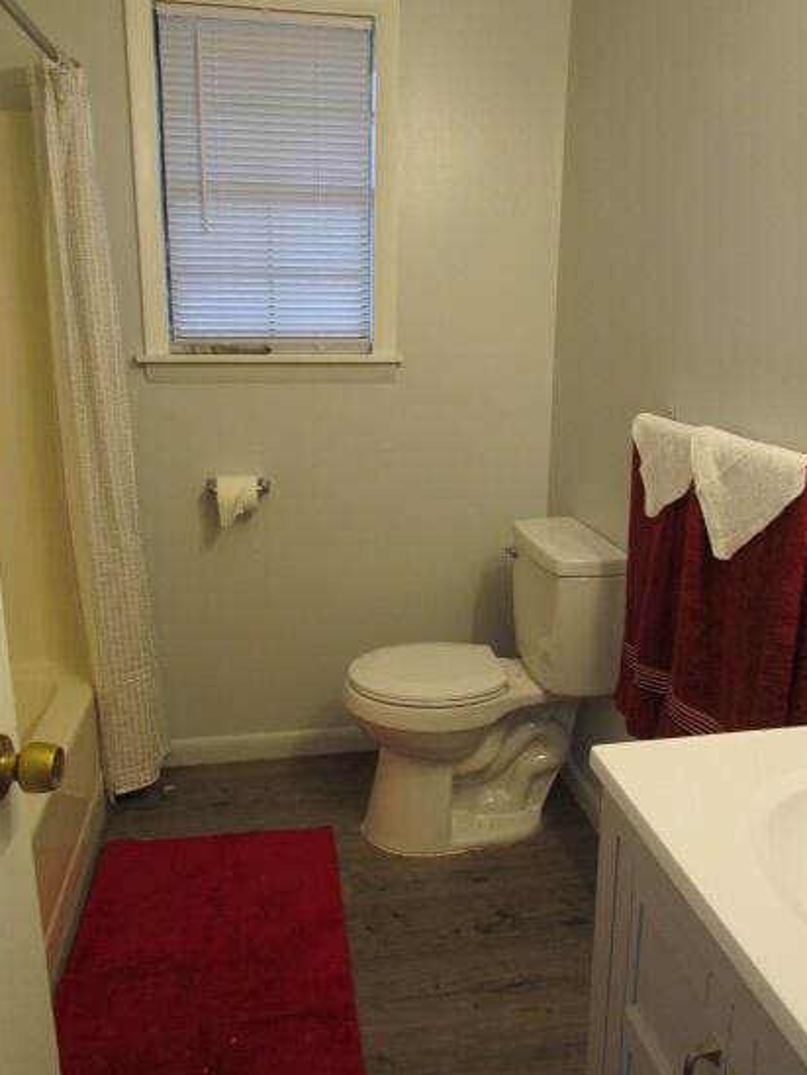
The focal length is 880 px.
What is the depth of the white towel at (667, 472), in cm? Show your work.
Edge pixels: (656, 414), (651, 518)
Real span ≈ 20.4 cm
Span in the image = √((656 - 651)² + (518 - 414)²) = 104 px
Depth = focal length · real span / span in the image = 880 · 20.4 / 104 = 172.6 cm
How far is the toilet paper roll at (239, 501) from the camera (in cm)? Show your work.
Edge pixels: (229, 475), (229, 528)
Real span ≈ 14.9 cm
Span in the image = 528 - 475 = 53 px
Depth = focal length · real span / span in the image = 880 · 14.9 / 53 = 247.4 cm
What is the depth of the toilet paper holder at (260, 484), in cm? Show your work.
Edge pixels: (205, 486), (270, 486)
Real span ≈ 18.8 cm
Span in the image = 270 - 205 = 65 px
Depth = focal length · real span / span in the image = 880 · 18.8 / 65 = 254.5 cm
